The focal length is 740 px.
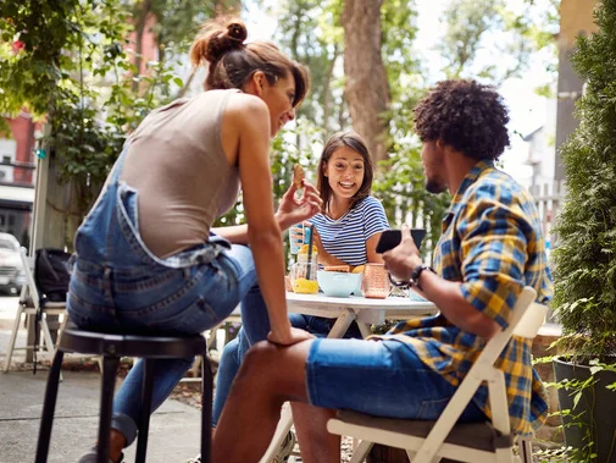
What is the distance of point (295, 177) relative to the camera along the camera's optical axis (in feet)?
8.72

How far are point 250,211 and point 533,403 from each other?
102 cm

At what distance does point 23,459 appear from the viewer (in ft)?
11.4

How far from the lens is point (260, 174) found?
6.56ft

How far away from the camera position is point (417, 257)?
6.68 feet

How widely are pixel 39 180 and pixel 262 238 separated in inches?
210

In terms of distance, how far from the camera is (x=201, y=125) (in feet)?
6.56

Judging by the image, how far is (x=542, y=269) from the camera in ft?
6.50

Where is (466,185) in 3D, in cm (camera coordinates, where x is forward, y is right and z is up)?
(207, 45, 13)

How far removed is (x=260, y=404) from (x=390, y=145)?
8.23 metres

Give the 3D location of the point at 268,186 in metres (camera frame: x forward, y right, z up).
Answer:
(2.02, -0.11, 0.12)

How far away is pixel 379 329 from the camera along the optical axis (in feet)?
16.5

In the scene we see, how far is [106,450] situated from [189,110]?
0.92 metres

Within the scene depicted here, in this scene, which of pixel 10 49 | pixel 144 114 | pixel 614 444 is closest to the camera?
pixel 614 444

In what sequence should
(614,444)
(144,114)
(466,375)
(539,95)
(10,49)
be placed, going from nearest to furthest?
(466,375)
(614,444)
(144,114)
(10,49)
(539,95)

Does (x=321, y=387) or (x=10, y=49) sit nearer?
(x=321, y=387)

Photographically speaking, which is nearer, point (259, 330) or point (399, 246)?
point (399, 246)

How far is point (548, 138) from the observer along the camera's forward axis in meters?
20.4

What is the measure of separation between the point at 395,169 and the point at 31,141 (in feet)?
72.1

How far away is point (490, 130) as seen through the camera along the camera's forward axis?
2075 millimetres

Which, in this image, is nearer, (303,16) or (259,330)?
(259,330)

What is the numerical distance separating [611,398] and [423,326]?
1621 millimetres

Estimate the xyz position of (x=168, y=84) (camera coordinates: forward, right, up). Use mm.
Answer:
(7007, -1304, 1374)
